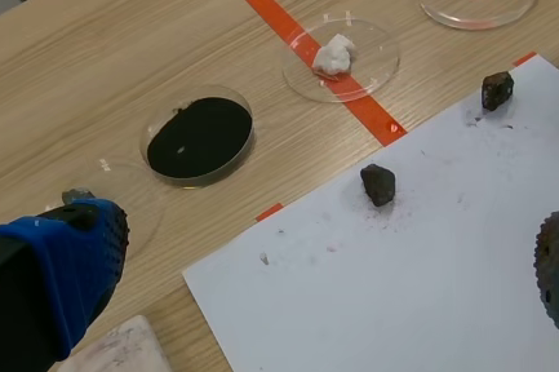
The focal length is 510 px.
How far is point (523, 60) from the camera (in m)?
0.369
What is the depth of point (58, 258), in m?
0.090
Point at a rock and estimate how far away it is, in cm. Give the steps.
Position in the image: (380, 180)
Edge pixels: (370, 164), (389, 201)
Size in pixels = √((389 - 370)² + (201 - 164)²) = 42 px
True size ≈ 2.6 cm
Depth = focal length × true size / size in pixels = 510 × 2.6 / 42 = 31.6 cm
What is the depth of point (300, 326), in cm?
30.2
